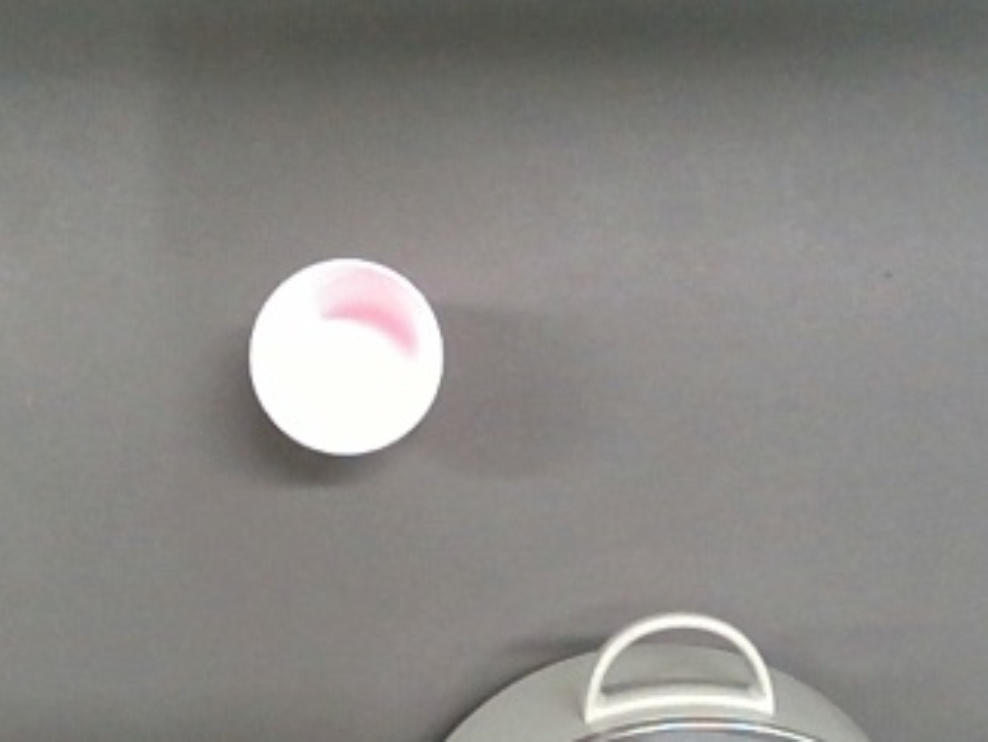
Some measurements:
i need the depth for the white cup 54.7 cm
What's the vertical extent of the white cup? 5.6 cm
